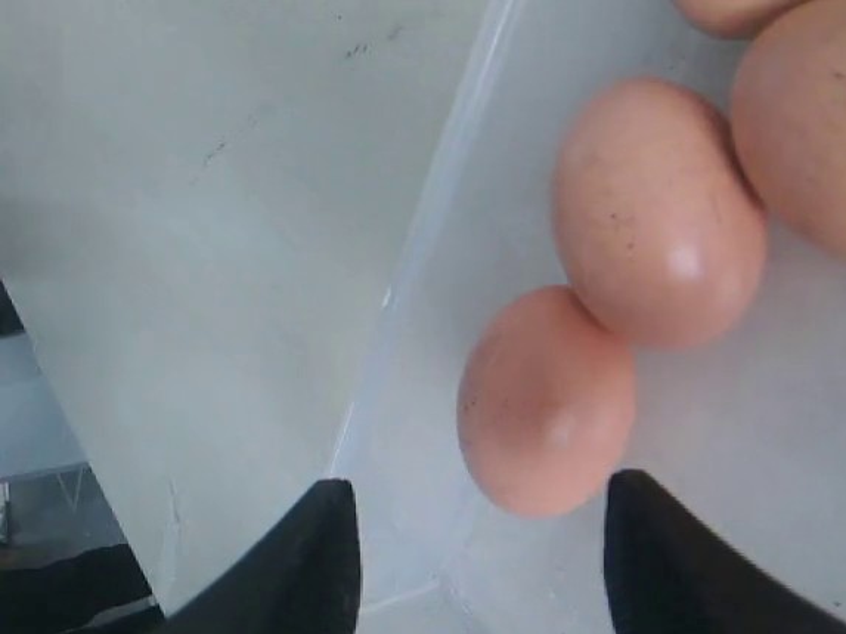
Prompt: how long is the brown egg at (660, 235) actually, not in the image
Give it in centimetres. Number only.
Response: 5.6

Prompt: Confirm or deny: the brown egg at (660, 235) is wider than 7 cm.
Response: Nope

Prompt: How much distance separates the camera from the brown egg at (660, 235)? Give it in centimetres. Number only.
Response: 13.9

